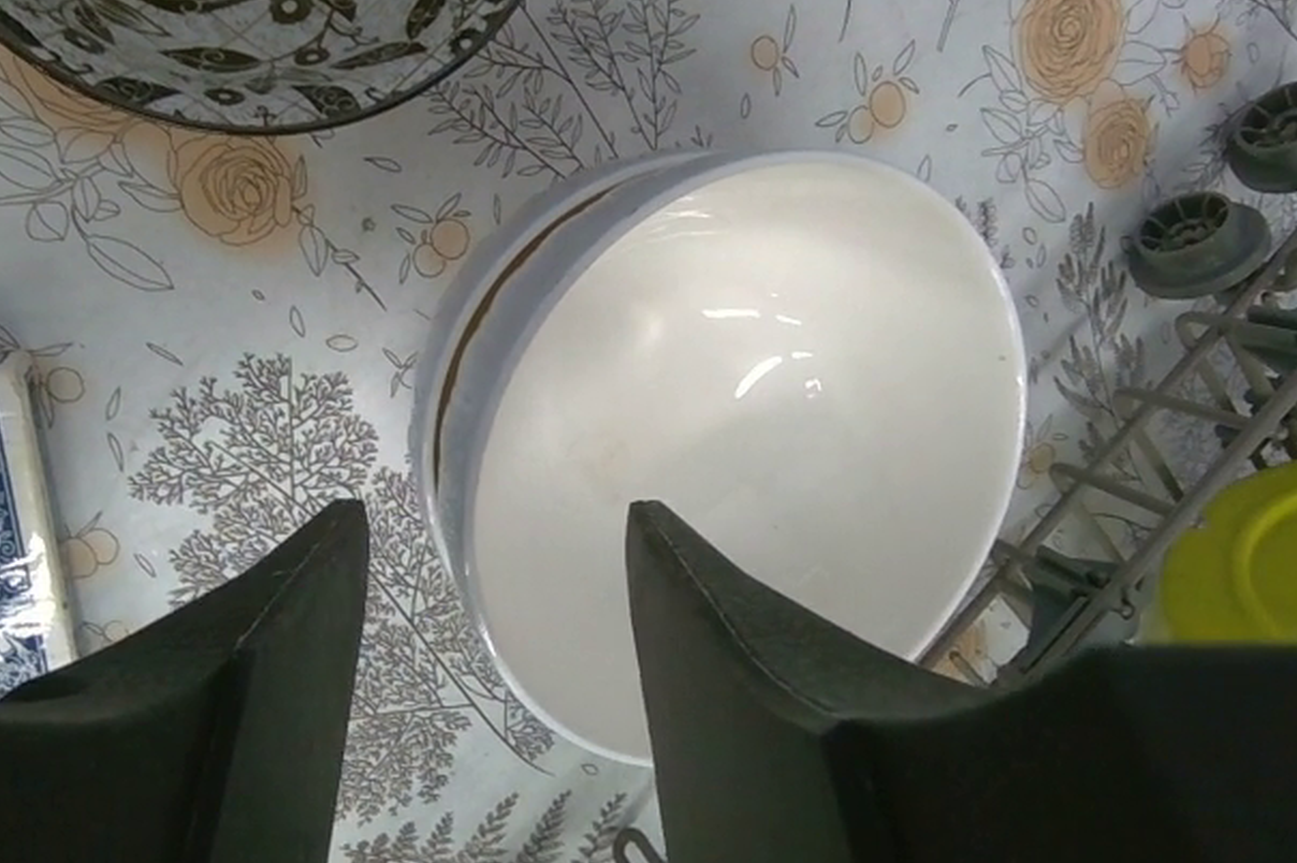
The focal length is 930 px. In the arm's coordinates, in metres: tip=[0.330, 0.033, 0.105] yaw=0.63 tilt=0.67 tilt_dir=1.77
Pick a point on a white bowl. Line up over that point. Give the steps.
White bowl: at (748, 344)
Going straight down, the gripper lands at: (389, 370)
Gap right in the picture: about 0.072 m
Gap up in the picture: about 0.013 m
Picture right, in the arm's axes = (cos(yaw), sin(yaw)) = (cos(0.63), sin(0.63)) = (0.808, 0.589)
Picture up, in the arm's axes = (-sin(yaw), cos(yaw)) = (-0.589, 0.808)
Move = gap right * picture right + gap up * picture up = 0.072 * (0.808, 0.589) + 0.013 * (-0.589, 0.808) = (0.051, 0.053) m
Goal = tip + move = (0.330, 0.033) + (0.051, 0.053) = (0.381, 0.086) m
Length of the move = sqrt(0.051^2 + 0.053^2) = 0.074 m
Lined up to begin with (within 0.02 m)? 0.074 >= 0.02, so no
